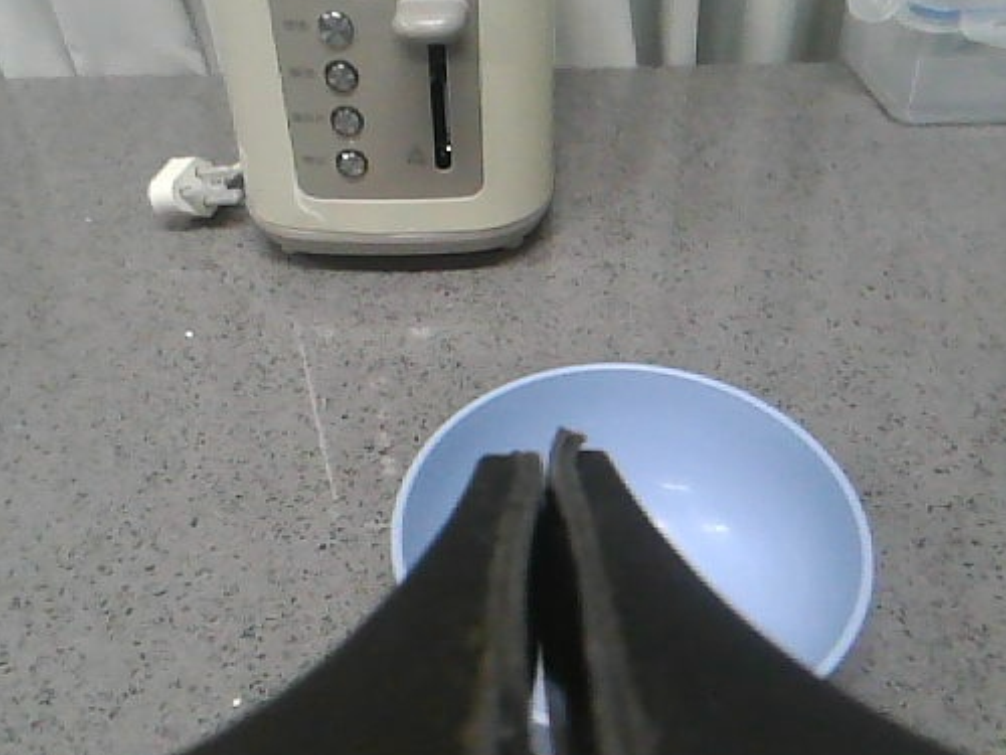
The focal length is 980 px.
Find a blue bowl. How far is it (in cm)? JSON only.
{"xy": [741, 496], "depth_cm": 32.7}
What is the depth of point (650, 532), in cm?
9.7
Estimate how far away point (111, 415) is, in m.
0.40
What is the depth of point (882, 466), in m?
0.37
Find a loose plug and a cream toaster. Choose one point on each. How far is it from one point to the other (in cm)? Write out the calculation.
Loose plug: at (188, 190), depth ≈ 49.7 cm
Cream toaster: at (381, 53), depth ≈ 40.6 cm
Gap in the image plane ≈ 12.1 cm
Depth gap = 49.7 - 40.6 = 9.1 cm
Total distance = √(gap in the image plane² + depth gap²) = √(12.1² + 9.1²) = 15.1 cm
